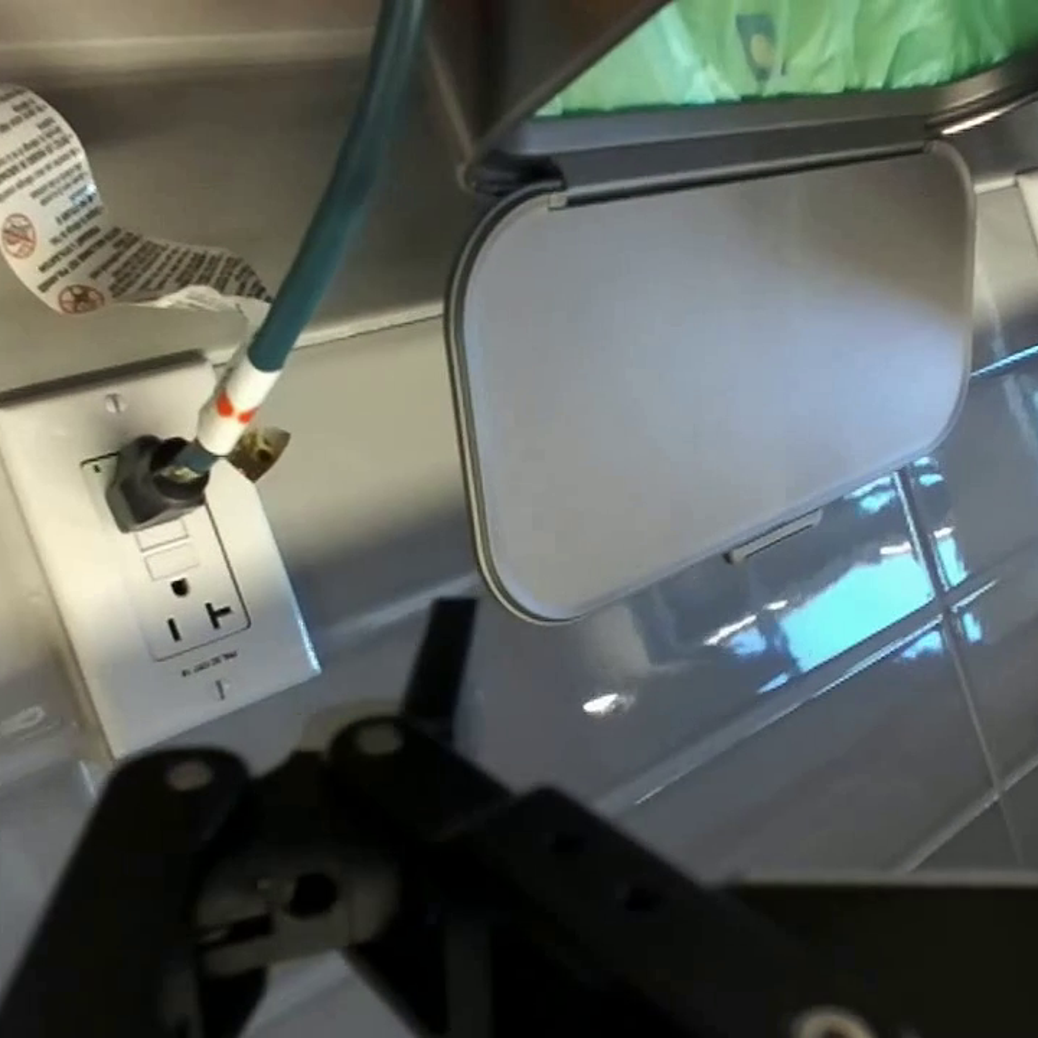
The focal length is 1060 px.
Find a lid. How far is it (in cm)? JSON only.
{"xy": [711, 333], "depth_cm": 30.3}
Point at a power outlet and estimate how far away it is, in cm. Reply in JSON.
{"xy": [173, 593], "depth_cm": 33.7}
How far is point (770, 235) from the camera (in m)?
0.313
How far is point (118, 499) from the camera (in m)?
0.310
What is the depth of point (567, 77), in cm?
19.2
